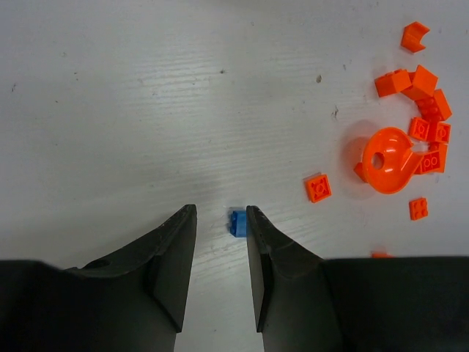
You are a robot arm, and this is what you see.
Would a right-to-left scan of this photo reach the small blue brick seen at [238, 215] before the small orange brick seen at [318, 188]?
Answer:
No.
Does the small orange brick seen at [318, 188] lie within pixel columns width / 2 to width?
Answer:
Yes.
